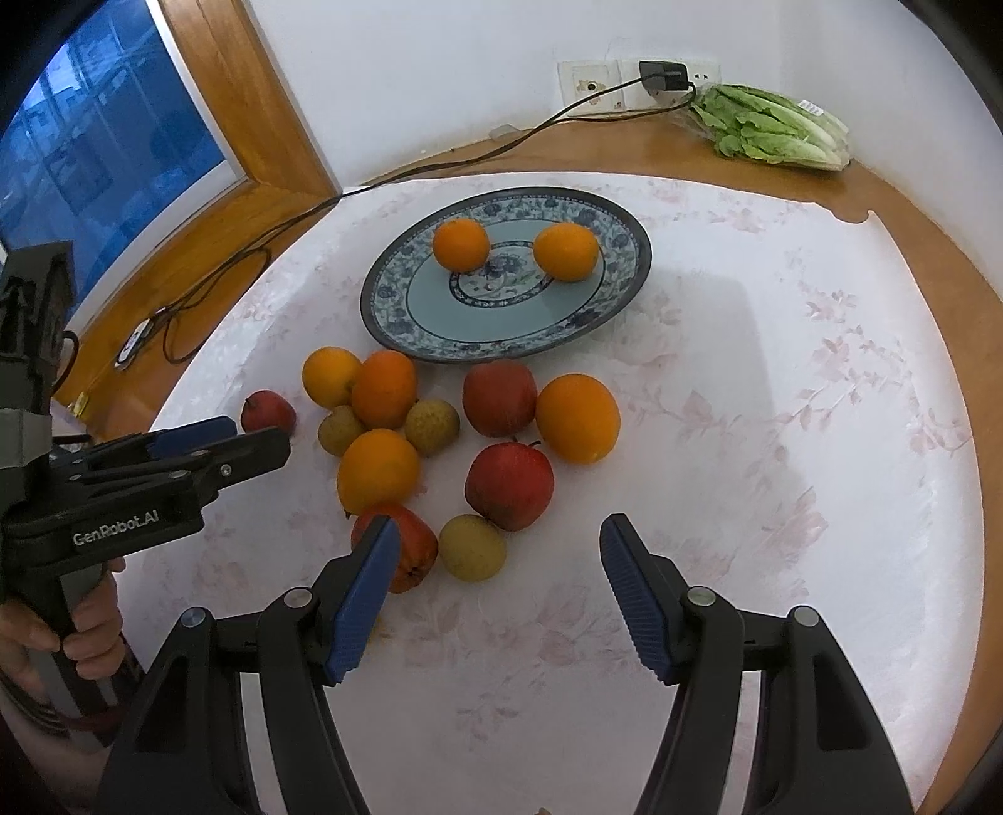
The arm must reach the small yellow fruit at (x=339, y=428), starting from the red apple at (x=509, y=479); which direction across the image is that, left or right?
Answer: left
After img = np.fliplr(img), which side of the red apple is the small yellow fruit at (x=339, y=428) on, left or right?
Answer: right
